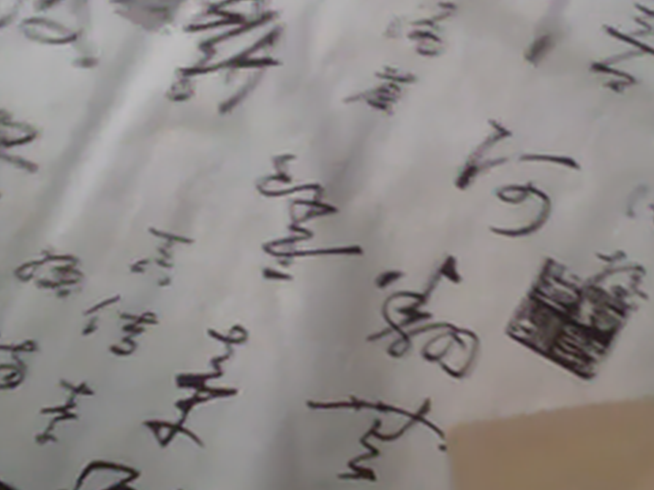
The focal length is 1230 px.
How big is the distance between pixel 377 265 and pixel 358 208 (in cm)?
1.9

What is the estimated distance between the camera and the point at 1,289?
1.307 feet

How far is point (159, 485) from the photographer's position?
0.387 metres

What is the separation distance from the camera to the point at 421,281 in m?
0.388

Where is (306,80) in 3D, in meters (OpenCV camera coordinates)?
(-0.006, -0.052, 0.398)

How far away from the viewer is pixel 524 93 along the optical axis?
15.46 inches

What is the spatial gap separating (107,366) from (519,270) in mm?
133

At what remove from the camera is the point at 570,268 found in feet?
1.264

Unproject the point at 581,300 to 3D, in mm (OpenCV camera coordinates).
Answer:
(81, 17, 384)

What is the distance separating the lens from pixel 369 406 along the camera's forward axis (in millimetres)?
384

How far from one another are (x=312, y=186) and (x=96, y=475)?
112mm

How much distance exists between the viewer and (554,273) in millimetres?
385

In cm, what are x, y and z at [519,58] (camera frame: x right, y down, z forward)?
(6.1, -6.0, 39.4)

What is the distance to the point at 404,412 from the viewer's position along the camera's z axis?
38.4cm

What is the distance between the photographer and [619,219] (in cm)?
38.6

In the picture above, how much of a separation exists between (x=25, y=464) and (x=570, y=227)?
0.186 meters

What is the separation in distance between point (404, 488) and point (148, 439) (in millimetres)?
81

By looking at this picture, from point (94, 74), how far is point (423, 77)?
104 millimetres
